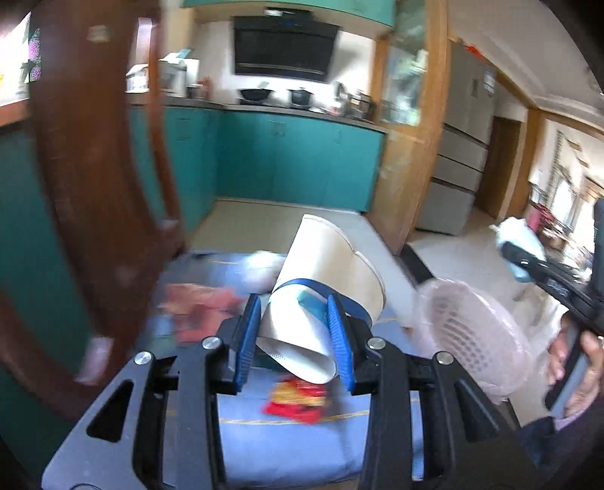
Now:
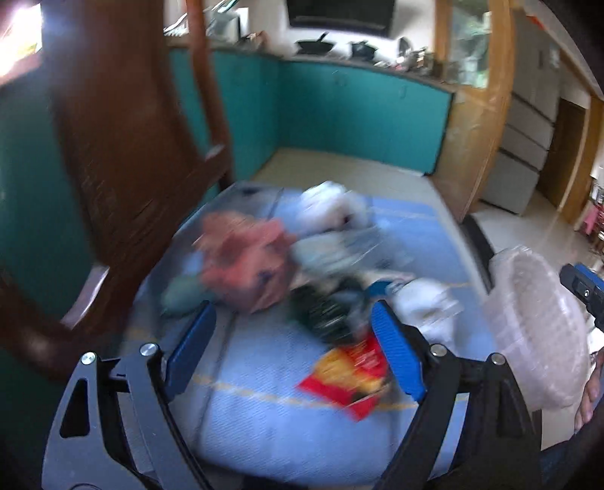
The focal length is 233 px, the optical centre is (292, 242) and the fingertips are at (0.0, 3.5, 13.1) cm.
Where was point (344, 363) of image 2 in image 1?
[294, 385]
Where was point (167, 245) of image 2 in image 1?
[145, 312]
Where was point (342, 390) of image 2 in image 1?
[294, 407]
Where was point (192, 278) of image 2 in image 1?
[170, 338]
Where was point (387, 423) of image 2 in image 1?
[335, 428]
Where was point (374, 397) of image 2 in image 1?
[320, 410]
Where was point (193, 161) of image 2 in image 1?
[151, 229]
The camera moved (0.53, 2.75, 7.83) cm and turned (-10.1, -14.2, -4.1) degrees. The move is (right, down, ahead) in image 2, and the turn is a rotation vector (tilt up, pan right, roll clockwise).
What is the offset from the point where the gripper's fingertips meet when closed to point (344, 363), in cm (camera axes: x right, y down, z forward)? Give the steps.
In image 1: (294, 385)
Lens distortion: too large to triangulate
Depth ≈ 17.3 cm
Right of the camera ≈ 4.4 cm
Down from the camera ≈ 10.1 cm
From the fingertips = (right, down, depth) − fingertips = (4.4, 10.1, 17.3) − (0.0, 3.5, 13.1) = (4.4, 6.6, 4.2) cm
Between the fingers? no
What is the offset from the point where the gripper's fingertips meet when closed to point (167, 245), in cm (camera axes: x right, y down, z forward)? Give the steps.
In image 1: (145, 312)
Lens distortion: too large to triangulate
Depth ≈ 23.2 cm
Right of the camera ≈ -13.8 cm
Down from the camera ≈ 0.3 cm
From the fingertips = (right, down, depth) − fingertips = (-13.8, 0.3, 23.2) − (0.0, 3.5, 13.1) = (-13.8, -3.2, 10.1) cm
Between the fingers? no
